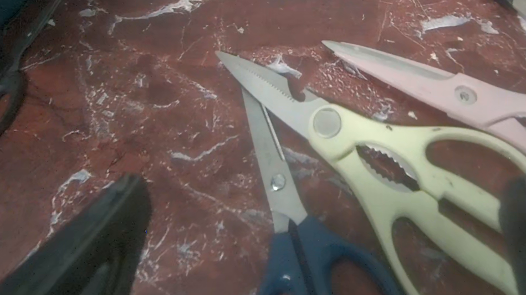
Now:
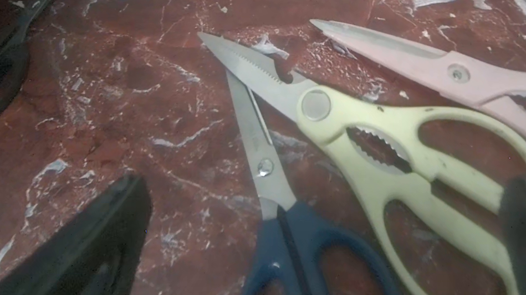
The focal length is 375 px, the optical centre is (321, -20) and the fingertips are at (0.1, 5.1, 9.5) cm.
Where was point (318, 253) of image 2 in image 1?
[327, 267]
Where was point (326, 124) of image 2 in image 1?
[336, 141]
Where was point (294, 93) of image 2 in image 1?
[305, 111]
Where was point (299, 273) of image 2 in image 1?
[309, 286]
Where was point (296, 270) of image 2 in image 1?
[306, 283]
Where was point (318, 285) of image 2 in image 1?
out of view
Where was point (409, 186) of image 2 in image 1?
[416, 204]
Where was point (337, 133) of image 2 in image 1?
[347, 150]
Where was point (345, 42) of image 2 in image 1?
[355, 63]
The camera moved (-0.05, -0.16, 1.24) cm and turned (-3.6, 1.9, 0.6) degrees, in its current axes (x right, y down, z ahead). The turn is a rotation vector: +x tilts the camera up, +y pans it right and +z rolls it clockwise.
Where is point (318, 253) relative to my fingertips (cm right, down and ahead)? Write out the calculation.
Same point in image 1: (327, 267)
Lens distortion: small
With the camera's turn undone = (327, 267) rotated by (3.6, -1.9, -0.6) degrees = (317, 231)
Shift in y = 231 - 253 = -22 px
Pixels from centre = 231 - (-20) = 251 px
Depth = (focal length × move down - pixels from centre × move ahead) / shift = (375 × (-0.16) - 251 × 1.24) / (-22) = (-60 - 311.24) / (-22) = -371.24 / (-22) = 16.9 cm
Right of the camera ≈ -0.1 cm
Down from the camera ≈ 11.5 cm
Offset = (right, down, depth) - fingertips = (-0.1, 11.5, 16.9) - (0.1, 5.1, 9.5) = (-0.2, 6.4, 7.4) cm
Would closing now pinch that exact spot? no
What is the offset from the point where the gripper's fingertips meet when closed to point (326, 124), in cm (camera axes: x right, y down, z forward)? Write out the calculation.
Same point in image 1: (336, 141)
Lens distortion: small, but non-square pixels can throw off triangulation
Depth ≈ 19.2 cm
Right of the camera ≈ 0.2 cm
Down from the camera ≈ 6.9 cm
Offset = (right, down, depth) - fingertips = (0.2, 6.9, 19.2) - (0.1, 5.1, 9.5) = (0.1, 1.8, 9.7) cm
Would closing now pinch that exact spot? no
